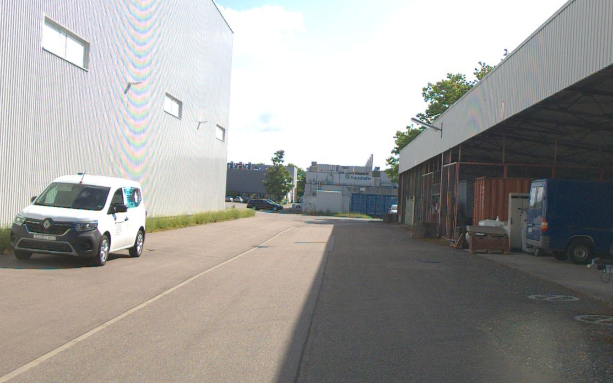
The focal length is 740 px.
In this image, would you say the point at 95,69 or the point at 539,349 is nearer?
the point at 539,349

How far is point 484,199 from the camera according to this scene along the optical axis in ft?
92.1

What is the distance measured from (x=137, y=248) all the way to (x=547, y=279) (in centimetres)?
953

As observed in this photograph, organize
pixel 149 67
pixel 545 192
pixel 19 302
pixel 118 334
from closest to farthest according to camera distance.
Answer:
pixel 118 334 < pixel 19 302 < pixel 545 192 < pixel 149 67

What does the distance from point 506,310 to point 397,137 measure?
2404 inches

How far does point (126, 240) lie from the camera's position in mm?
17003

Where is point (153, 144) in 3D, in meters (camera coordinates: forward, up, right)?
(37.74, 2.24, -7.75)

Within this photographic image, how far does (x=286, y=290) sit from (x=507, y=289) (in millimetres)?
4198

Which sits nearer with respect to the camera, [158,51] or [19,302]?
[19,302]

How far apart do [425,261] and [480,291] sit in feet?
21.2

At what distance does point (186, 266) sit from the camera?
16983 millimetres

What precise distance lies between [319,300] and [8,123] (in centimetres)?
1370

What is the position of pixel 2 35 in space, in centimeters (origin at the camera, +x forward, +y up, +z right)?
(2101, 415, -847)

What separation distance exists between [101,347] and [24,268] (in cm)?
696

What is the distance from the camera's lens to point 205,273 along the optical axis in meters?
15.7

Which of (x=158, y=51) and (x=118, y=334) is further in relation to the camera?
(x=158, y=51)

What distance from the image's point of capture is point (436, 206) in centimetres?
3826

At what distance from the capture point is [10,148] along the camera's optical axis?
71.4 ft

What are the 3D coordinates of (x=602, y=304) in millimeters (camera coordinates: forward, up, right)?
(11766, -1735, 4778)

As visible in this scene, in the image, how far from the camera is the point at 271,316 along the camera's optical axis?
390 inches

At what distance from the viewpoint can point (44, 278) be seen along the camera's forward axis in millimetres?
13044

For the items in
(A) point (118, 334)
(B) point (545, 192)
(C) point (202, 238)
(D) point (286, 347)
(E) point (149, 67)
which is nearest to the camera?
(D) point (286, 347)

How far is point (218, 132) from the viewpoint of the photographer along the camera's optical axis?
5798 cm
